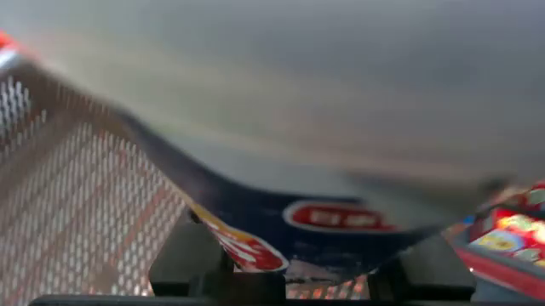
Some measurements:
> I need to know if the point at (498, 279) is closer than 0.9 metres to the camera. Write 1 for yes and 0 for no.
1
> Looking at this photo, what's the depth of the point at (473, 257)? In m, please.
The camera sees the point at (473, 257) at a depth of 0.497 metres.
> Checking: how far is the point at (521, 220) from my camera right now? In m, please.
Seen from the camera, the point at (521, 220) lies at a depth of 0.445 metres.
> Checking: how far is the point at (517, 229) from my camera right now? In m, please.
The point at (517, 229) is at a depth of 0.447 metres.
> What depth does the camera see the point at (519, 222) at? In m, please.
Seen from the camera, the point at (519, 222) lies at a depth of 0.445 metres.
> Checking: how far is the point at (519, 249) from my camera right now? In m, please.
The camera depth at the point at (519, 249) is 0.464 metres.
